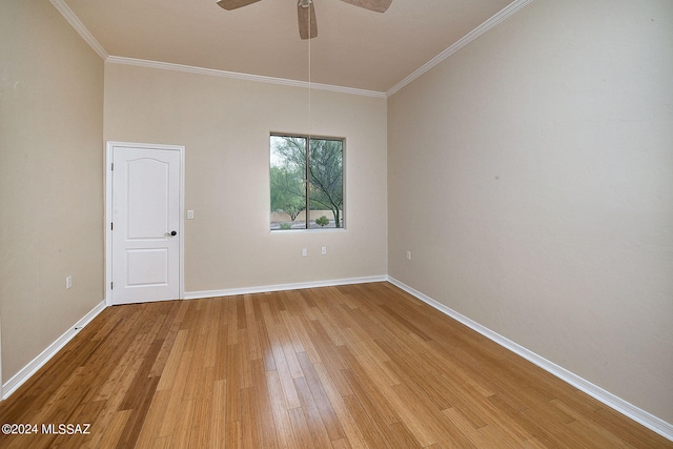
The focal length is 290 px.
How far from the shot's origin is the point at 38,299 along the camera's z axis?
7.61ft

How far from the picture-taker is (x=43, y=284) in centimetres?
239

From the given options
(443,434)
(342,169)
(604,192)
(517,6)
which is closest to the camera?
(443,434)

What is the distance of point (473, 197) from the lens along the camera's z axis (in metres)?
3.01

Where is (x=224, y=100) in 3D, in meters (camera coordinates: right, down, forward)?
(-1.53, -1.69, 3.95)

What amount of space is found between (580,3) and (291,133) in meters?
3.30

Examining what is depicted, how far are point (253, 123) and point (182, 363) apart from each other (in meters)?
3.09

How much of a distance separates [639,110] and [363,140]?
3268 mm

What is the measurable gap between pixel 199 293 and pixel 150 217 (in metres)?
1.18

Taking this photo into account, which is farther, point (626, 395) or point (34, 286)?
point (34, 286)

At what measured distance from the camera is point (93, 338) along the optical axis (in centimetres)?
277

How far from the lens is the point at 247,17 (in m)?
2.72

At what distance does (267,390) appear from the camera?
201 cm

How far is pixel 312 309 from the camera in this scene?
351cm

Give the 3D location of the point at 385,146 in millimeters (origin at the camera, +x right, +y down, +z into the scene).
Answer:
(802, -1276, 4742)

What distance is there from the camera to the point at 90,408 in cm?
181

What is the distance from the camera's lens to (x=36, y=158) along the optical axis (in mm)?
2307

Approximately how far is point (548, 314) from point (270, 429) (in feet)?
7.25

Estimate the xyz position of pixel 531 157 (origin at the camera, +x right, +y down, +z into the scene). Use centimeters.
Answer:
(163, -56, 241)

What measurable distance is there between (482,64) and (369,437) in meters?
3.29

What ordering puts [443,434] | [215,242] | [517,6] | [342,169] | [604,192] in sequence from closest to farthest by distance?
[443,434]
[604,192]
[517,6]
[215,242]
[342,169]

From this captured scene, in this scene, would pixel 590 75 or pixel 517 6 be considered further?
pixel 517 6

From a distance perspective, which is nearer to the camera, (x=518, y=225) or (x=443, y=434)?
(x=443, y=434)
